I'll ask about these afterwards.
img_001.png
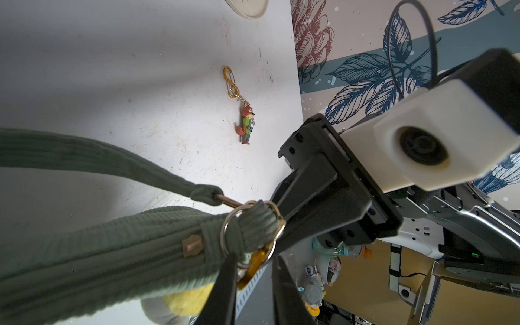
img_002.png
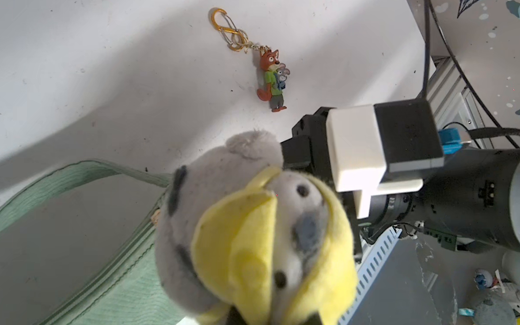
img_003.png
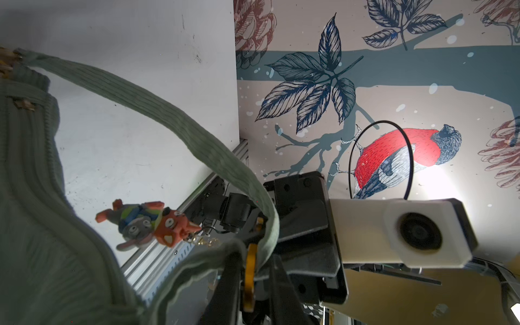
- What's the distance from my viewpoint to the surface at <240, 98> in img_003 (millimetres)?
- Roughly 689 millimetres
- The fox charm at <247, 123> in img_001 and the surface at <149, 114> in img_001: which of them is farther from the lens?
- The fox charm at <247, 123> in img_001
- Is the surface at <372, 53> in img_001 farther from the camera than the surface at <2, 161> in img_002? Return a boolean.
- True
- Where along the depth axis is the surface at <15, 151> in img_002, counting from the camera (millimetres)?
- Roughly 278 millimetres
